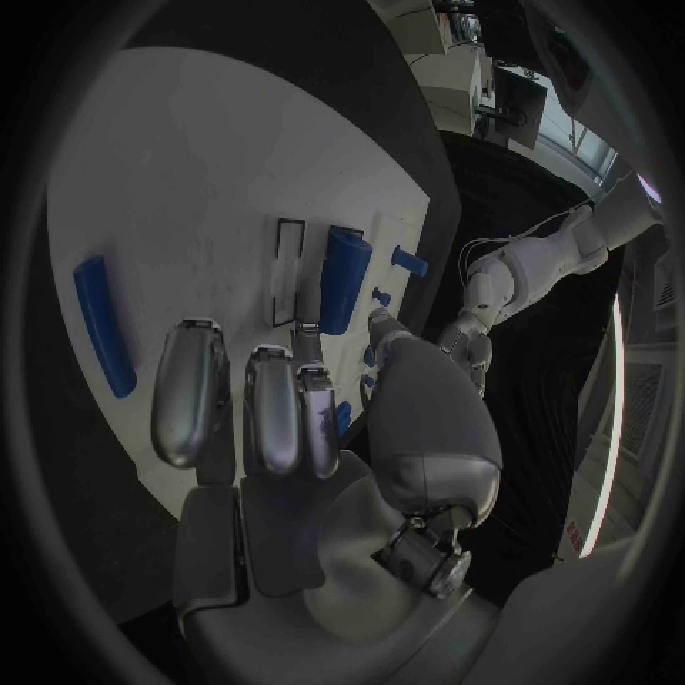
Prompt: hey which is further back, the surface at (347, 321) or the surface at (414, 260)
1. the surface at (347, 321)
2. the surface at (414, 260)
Response: 2. the surface at (414, 260)

Prompt: So how far away from us is the surface at (360, 337) in this picture?
1. 15 cm
2. 9 cm
3. 25 cm
4. 6 cm
Response: 3. 25 cm

Prompt: Which one is closer up, the surface at (407, 286) or the surface at (261, 263)?
1. the surface at (407, 286)
2. the surface at (261, 263)
Response: 2. the surface at (261, 263)

Prompt: Along the viewing direction, how far away is the surface at (256, 254)?
1. 7 cm
2. 21 cm
3. 10 cm
4. 15 cm
Response: 3. 10 cm

Prompt: Please report the distance between the lens and the surface at (317, 204).
1. 22 cm
2. 7 cm
3. 12 cm
Response: 3. 12 cm

Prompt: The surface at (414, 260) and the surface at (407, 286): distance?
1. 8 cm
2. 13 cm
Response: 2. 13 cm

Prompt: How much is the distance from the surface at (317, 204) to the surface at (347, 321)?
1. 14 cm
2. 7 cm
Response: 2. 7 cm

